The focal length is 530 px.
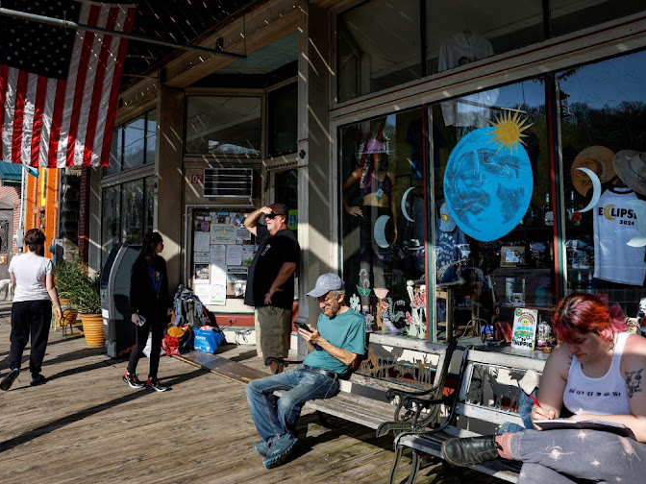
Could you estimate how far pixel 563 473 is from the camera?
2.50m

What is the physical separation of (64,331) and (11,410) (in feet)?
15.1

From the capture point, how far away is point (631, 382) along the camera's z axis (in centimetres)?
247

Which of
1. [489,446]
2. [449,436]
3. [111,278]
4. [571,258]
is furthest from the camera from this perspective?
[111,278]

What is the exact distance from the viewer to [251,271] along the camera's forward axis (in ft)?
18.5

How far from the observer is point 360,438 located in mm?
4255

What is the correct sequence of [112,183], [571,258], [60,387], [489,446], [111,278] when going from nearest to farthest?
[489,446], [571,258], [60,387], [111,278], [112,183]

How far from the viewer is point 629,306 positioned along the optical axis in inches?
163

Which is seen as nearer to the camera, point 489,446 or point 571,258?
point 489,446

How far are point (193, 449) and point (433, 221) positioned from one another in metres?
3.24

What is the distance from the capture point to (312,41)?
6710 mm

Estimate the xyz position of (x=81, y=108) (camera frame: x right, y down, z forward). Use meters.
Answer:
(-3.18, -1.75, 6.92)

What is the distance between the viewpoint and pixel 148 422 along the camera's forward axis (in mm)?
4677

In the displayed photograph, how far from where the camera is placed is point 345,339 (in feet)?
13.2

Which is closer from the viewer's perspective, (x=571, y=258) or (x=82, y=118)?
(x=571, y=258)

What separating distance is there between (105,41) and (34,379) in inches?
165

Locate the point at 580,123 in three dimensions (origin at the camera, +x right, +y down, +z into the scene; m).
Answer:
(2.16, -1.00, 4.49)

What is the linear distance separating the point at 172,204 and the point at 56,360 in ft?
11.2

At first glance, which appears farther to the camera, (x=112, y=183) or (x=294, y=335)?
(x=112, y=183)

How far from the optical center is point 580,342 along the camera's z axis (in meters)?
2.57

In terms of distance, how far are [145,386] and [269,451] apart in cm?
269

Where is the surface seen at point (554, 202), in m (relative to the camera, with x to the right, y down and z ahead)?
(1.99, -0.34, 4.60)

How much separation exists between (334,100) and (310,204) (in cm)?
141
